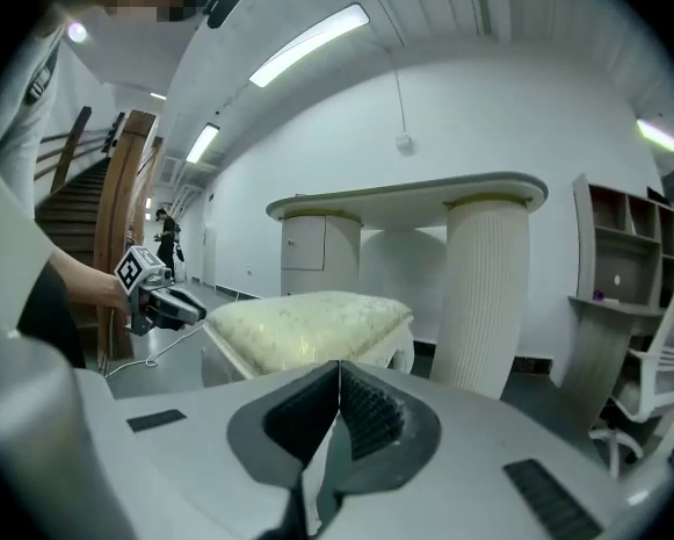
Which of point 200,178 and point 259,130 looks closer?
point 259,130

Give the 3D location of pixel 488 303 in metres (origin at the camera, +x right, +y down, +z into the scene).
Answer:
(0.410, 0.090, 0.379)

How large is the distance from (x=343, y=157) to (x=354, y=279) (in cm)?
98.5

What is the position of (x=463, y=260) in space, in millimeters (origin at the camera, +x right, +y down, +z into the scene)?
(366, -28, 442)

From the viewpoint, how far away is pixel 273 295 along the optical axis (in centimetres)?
166.8

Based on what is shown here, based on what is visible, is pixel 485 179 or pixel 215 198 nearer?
pixel 485 179

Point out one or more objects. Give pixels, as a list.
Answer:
- stool (306, 324)

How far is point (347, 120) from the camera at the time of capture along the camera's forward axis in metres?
1.19

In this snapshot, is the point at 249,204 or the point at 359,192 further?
the point at 249,204

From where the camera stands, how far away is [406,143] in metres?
0.92

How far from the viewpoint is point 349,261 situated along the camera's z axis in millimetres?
764

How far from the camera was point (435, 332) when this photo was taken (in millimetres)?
854

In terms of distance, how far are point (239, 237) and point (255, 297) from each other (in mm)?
834

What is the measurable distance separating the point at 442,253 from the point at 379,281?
393 millimetres

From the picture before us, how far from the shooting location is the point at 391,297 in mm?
999

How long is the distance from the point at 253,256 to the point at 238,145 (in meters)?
2.07

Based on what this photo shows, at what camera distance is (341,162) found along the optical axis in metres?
1.22

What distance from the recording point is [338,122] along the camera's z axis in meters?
1.24
